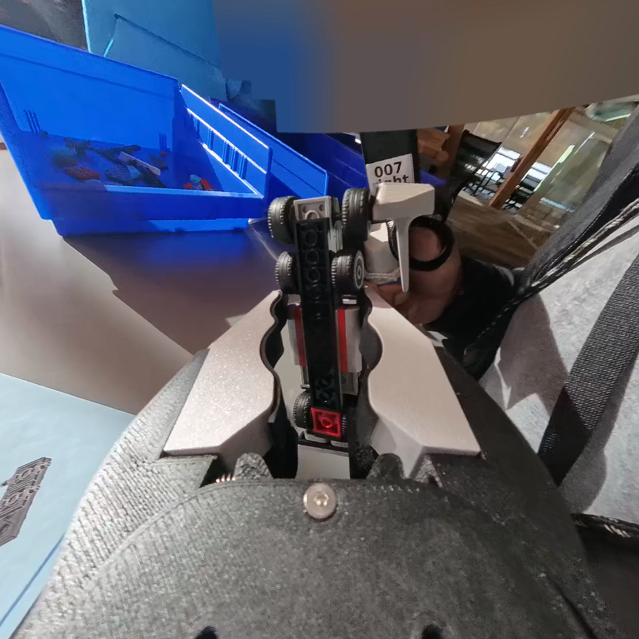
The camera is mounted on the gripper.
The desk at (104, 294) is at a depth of 21.2 cm.
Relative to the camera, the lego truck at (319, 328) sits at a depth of 12.0 cm.
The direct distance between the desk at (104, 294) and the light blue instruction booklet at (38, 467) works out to 12.9 cm.
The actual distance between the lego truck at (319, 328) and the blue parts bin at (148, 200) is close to 23.4 cm.
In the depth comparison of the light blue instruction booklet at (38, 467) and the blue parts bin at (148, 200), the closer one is the light blue instruction booklet.
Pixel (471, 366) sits 24.7 cm from the camera.
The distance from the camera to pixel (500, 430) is 6.7 cm.
